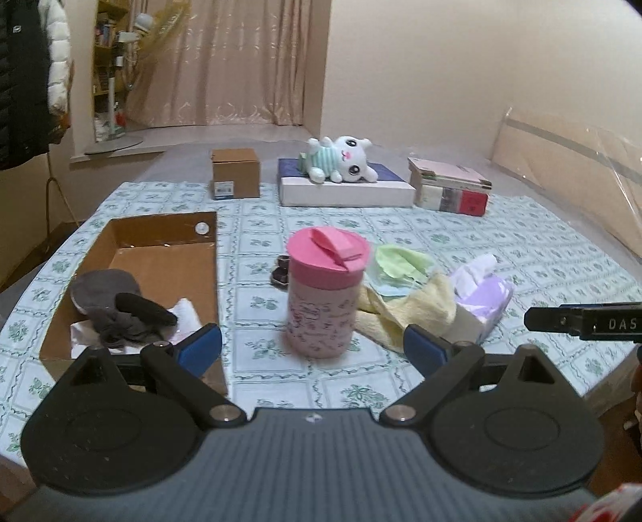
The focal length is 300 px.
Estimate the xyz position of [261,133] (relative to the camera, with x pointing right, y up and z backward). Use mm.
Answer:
(-324, 756, -1756)

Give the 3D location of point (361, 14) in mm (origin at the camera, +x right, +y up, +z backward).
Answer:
(254, 1257, -1186)

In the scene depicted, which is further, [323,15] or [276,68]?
[276,68]

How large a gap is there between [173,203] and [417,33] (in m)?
1.559

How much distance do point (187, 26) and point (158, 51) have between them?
561 mm

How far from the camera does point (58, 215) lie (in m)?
1.340

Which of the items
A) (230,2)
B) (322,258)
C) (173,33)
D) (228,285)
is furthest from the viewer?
(230,2)

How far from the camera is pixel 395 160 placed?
4.218ft

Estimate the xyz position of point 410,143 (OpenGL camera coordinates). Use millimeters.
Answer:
(573, 649, -1618)

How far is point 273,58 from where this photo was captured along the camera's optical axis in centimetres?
184.4

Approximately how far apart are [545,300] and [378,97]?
1376mm

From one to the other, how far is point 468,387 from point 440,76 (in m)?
1.864

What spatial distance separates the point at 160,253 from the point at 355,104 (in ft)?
4.434

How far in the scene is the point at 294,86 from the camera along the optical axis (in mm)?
1938

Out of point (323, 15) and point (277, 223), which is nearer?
point (277, 223)

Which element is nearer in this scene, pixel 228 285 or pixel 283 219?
pixel 228 285

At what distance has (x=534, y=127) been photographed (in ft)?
4.402

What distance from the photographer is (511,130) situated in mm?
1532

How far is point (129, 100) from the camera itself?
5.804ft

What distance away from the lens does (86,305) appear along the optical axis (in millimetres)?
272

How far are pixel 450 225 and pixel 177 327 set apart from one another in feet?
2.170

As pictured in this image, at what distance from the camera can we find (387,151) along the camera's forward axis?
1.428 meters

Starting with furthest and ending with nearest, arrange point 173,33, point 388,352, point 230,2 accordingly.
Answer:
1. point 230,2
2. point 173,33
3. point 388,352
